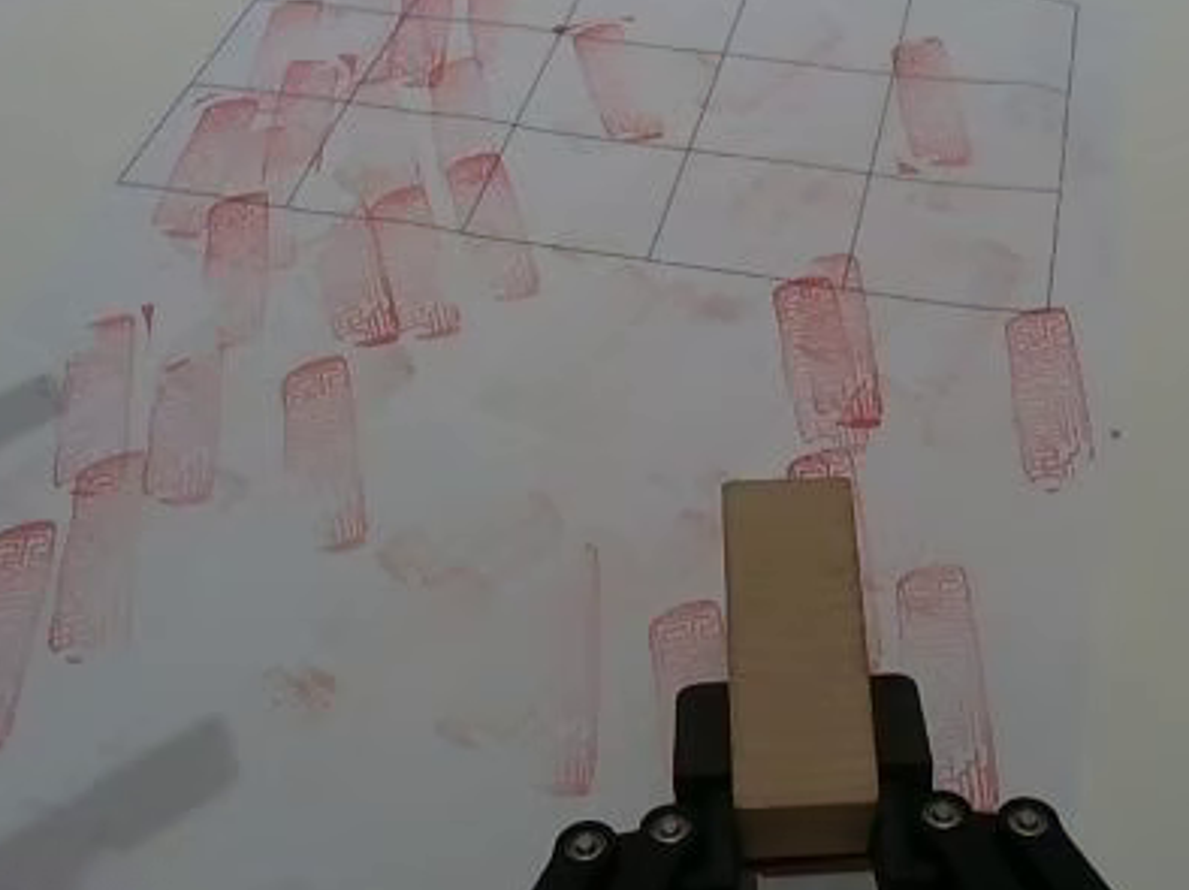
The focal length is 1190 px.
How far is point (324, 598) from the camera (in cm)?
18.0
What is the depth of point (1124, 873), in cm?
15.7
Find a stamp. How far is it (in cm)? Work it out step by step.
Location: (798, 650)
Edge pixels: (793, 482), (807, 861)
Size in pixels = sqrt((807 - 793)^2 + (861 - 482)^2) = 379 px
Physical size ≈ 5.2 cm
Distance = focal length * physical size / size in pixels = 1190 * 5.2 / 379 = 16.3 cm
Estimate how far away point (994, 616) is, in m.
0.176
